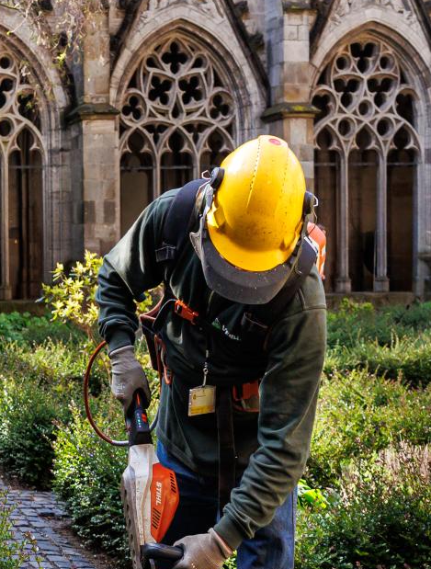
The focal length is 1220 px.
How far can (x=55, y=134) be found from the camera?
1617 centimetres

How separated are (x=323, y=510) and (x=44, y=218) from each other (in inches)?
442

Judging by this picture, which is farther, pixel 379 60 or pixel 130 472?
pixel 379 60

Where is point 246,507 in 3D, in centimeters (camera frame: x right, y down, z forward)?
(7, 53, 288)

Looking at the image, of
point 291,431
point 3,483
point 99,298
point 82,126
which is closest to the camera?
point 291,431

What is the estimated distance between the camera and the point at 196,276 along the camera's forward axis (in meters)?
3.16

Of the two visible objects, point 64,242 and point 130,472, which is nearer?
point 130,472

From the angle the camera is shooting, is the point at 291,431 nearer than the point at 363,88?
Yes

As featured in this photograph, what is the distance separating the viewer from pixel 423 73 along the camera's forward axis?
17.4 m

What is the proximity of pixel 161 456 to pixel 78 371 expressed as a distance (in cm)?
618

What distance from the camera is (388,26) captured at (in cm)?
1729

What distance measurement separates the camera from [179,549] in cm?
297

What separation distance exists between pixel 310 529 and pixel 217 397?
226 cm

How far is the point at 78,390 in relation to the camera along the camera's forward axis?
8629 mm

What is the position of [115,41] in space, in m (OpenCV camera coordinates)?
(-1.33, -3.21, 16.12)

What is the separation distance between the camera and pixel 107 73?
1590 cm

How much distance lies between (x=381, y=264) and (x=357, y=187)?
4.35 meters

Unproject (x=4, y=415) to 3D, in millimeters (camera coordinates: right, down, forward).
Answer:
(-1408, 869, 8036)

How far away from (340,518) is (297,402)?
2452 millimetres

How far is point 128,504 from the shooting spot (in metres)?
3.16

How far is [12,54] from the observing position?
52.6ft

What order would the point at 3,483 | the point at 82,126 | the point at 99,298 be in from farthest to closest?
the point at 82,126, the point at 3,483, the point at 99,298

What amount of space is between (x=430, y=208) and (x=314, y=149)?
1.88 m
